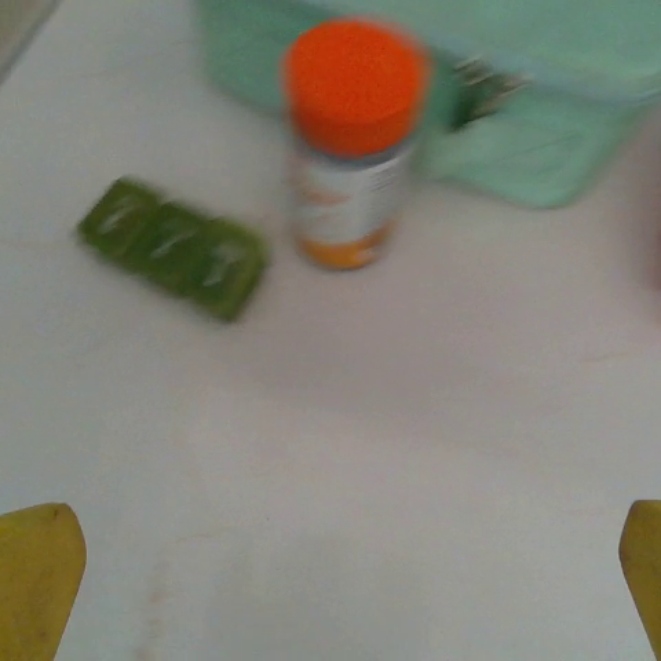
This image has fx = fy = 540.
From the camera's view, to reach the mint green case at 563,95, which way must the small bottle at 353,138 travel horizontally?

right

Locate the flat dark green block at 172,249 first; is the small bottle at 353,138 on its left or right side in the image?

right

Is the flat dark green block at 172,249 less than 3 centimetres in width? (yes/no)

no

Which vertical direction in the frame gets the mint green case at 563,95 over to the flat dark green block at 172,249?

down

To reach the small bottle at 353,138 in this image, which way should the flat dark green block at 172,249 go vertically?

up

